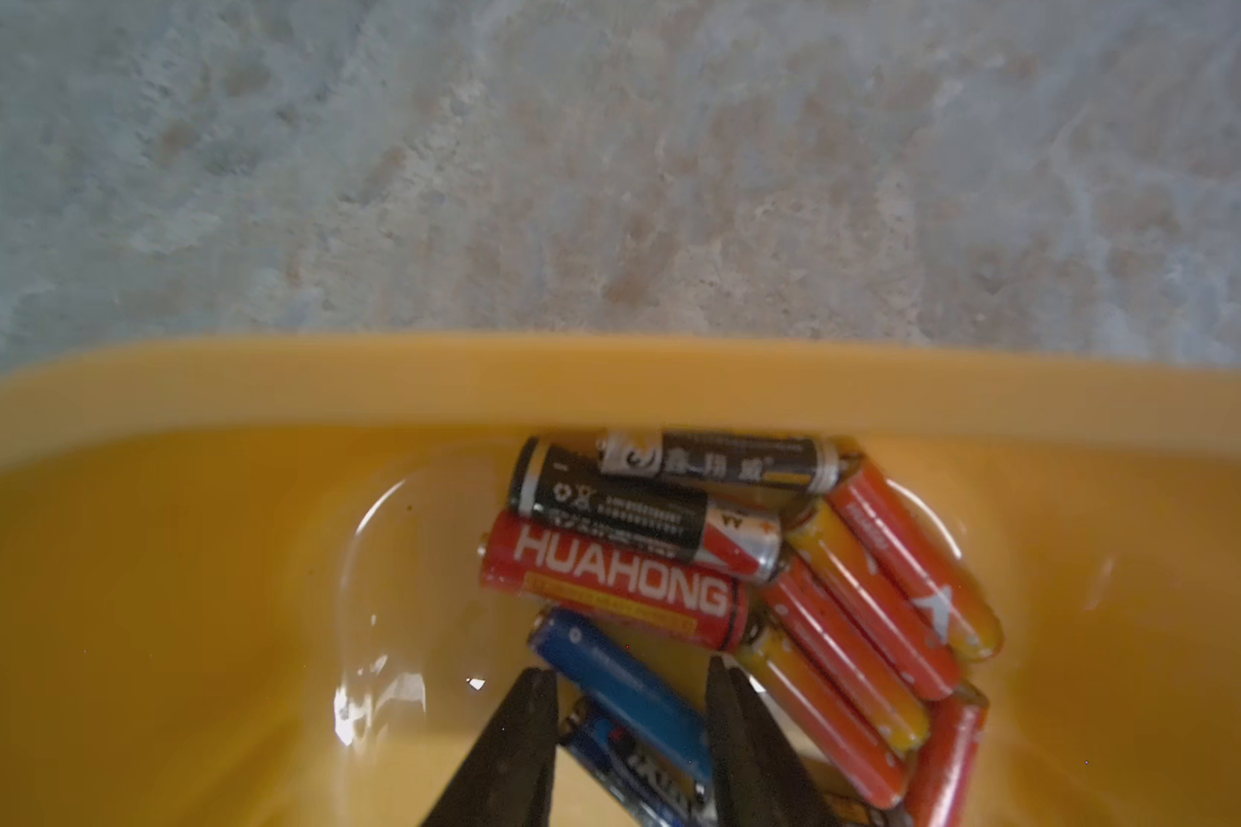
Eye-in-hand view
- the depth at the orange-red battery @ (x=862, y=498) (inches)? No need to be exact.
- Approximately 3 in.
